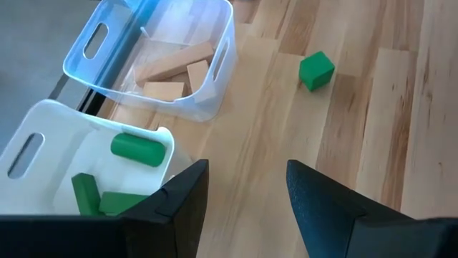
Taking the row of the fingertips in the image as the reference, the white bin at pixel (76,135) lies above it.
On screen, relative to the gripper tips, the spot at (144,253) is lower.
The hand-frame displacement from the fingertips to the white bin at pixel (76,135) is 228 mm left, 61 mm down and 206 mm forward.
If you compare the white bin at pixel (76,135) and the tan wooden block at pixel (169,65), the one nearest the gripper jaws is the tan wooden block.
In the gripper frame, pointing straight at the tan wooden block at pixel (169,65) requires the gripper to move up.
